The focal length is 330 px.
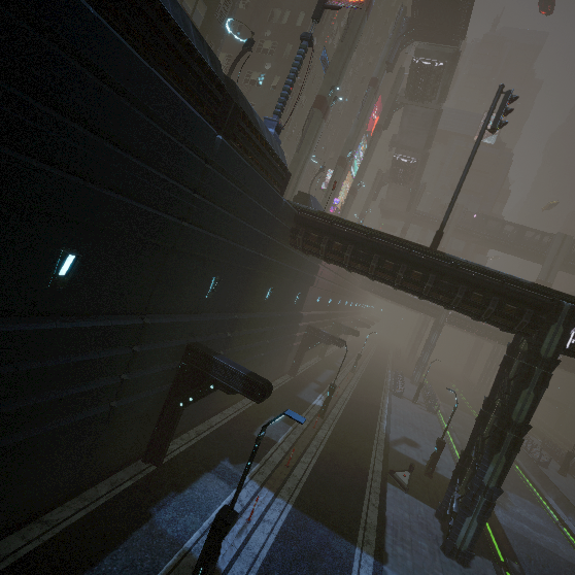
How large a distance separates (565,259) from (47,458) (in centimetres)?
6626

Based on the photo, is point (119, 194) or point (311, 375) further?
point (311, 375)

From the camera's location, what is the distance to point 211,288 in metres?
12.9

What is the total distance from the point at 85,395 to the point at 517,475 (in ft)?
125

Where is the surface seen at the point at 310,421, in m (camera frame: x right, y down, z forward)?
(1.55, 8.99, 22.28)

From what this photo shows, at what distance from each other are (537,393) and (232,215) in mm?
14479

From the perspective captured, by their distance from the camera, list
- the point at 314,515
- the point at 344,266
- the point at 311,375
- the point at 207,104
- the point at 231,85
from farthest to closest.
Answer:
1. the point at 311,375
2. the point at 344,266
3. the point at 314,515
4. the point at 231,85
5. the point at 207,104

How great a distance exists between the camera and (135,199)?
26.9ft

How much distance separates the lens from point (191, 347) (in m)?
12.6

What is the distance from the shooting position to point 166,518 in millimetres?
10916

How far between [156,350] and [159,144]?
649 centimetres

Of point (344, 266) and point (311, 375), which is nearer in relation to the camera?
point (344, 266)

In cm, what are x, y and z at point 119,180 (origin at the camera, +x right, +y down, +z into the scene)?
(-376, -239, 736)

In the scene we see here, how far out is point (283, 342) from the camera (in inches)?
976

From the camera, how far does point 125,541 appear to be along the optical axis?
9685mm

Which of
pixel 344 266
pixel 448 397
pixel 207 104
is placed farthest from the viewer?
pixel 448 397

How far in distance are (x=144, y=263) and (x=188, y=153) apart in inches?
129

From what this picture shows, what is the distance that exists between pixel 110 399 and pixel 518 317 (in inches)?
624

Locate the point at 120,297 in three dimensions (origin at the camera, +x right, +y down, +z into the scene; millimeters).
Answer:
(-4549, 259, 9017)

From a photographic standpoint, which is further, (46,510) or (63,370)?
(46,510)

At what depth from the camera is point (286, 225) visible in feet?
56.8

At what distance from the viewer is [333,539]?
12.9 m

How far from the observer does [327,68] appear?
26319 millimetres
